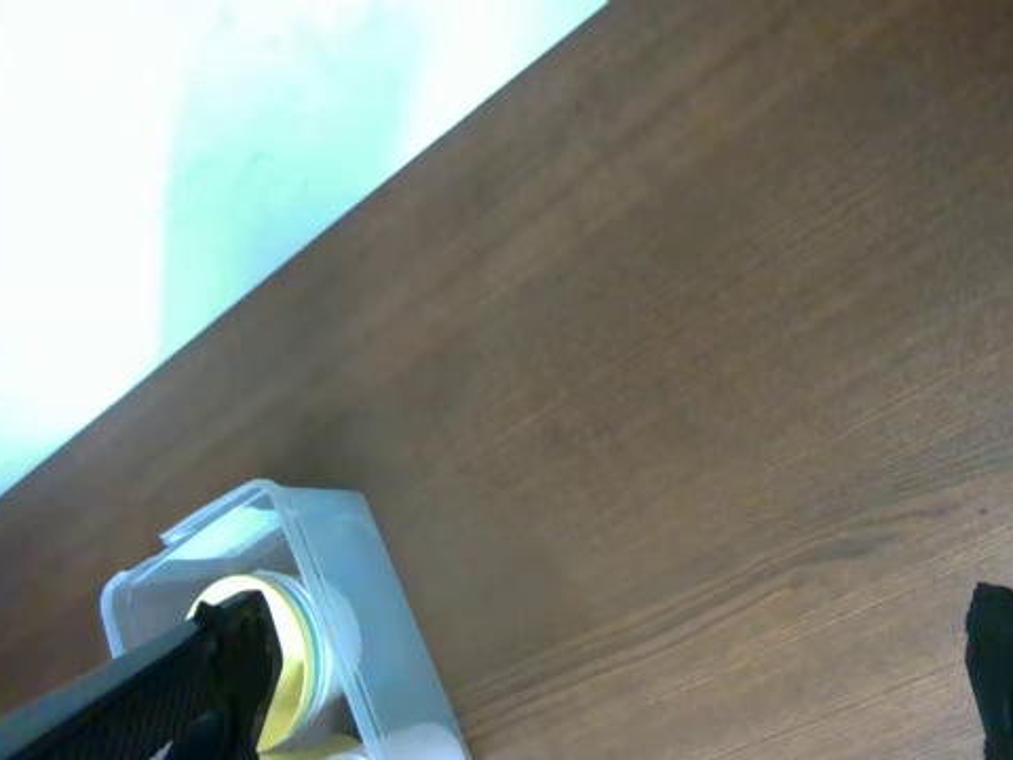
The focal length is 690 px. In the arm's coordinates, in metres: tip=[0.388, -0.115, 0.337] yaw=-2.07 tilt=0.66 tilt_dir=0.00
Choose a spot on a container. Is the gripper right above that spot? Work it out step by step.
Container: at (296, 530)
Where the gripper would land: (808, 509)
Error right in the image ≈ -0.315 m
Error up in the image ≈ -0.017 m
Image right, in the arm's axes = (cos(yaw), sin(yaw)) = (cos(-2.07), sin(-2.07)) = (-0.479, -0.878)
Image up, in the arm's axes = (-sin(yaw), cos(yaw)) = (0.878, -0.479)
Move = error right · image right + error up · image up = -0.315 · (-0.479, -0.878) + (-0.017) · (0.878, -0.479) = (0.136, 0.285) m
Goal = tip + move = (0.388, -0.115) + (0.136, 0.285) = (0.524, 0.170) m
Length of the move = √(0.136² + 0.285²) = 0.316 m
Lined up (within 0.02 m)? 0.316 ≥ 0.02, so no
